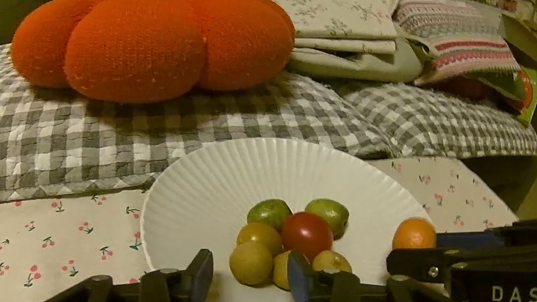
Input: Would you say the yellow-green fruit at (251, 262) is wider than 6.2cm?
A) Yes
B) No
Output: B) No
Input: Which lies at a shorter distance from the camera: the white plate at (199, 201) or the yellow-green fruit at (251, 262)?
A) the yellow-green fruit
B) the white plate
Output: A) the yellow-green fruit
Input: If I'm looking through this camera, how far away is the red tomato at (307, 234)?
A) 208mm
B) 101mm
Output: A) 208mm
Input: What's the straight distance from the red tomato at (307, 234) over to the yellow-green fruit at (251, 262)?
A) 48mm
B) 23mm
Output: A) 48mm
